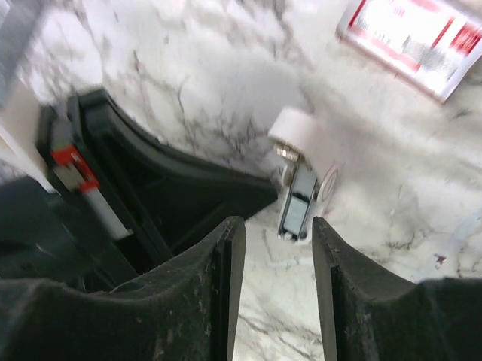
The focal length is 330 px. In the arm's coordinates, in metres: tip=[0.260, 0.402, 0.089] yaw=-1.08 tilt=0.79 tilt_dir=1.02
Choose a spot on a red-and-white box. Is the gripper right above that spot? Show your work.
Red-and-white box: at (423, 35)
Where the gripper would land: (321, 196)
Error right in the picture ≈ 0.051 m
Error up in the picture ≈ 0.085 m
Picture right, in the arm's axes = (cos(yaw), sin(yaw)) = (cos(-1.08), sin(-1.08)) = (0.471, -0.882)
Picture up, in the arm's axes = (-sin(yaw), cos(yaw)) = (0.882, 0.471)
Move = error right · picture right + error up · picture up = 0.051 · (0.471, -0.882) + 0.085 · (0.882, 0.471) = (0.099, -0.005) m
Goal = tip + move = (0.260, 0.402) + (0.099, -0.005) = (0.359, 0.397) m
Length of the move = √(0.099² + (-0.005)²) = 0.099 m
Lined up (within 0.02 m)? 0.099 ≥ 0.02, so no
